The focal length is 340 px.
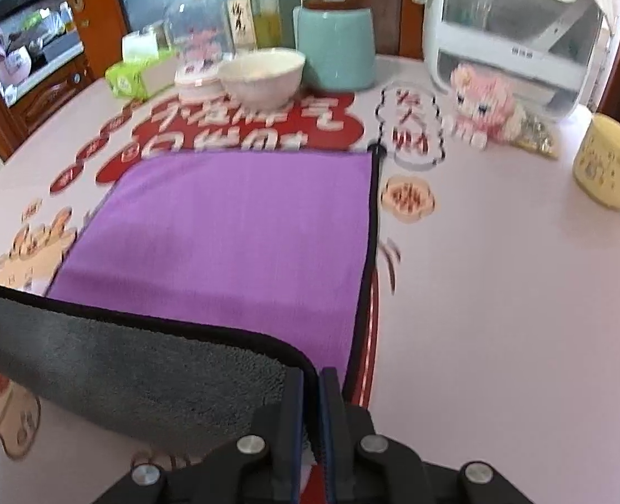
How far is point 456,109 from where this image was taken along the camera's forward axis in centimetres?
34.7

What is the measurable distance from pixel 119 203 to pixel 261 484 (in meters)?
0.34

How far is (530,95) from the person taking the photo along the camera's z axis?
15.72 inches

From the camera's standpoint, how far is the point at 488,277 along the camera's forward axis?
9.56 inches

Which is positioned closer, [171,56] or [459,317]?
[459,317]

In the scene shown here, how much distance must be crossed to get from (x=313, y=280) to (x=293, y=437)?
0.17 m

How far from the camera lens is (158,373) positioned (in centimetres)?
12.8

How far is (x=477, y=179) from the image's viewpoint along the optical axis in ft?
1.04

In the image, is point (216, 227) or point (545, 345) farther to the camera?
point (216, 227)

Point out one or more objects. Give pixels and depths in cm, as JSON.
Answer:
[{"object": "pink plush", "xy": [480, 100], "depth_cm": 31.9}]

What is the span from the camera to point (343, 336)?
21.7 cm

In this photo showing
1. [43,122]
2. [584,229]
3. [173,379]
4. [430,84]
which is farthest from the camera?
[43,122]

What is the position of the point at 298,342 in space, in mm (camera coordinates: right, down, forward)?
(-8, 59, 216)

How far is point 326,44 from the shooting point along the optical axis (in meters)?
0.39

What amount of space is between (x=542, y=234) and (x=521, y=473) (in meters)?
0.21

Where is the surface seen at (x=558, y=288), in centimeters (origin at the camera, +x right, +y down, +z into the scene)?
(21.1, 2.5, 23.1)

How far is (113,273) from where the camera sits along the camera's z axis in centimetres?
26.1

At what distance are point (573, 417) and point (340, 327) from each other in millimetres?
187
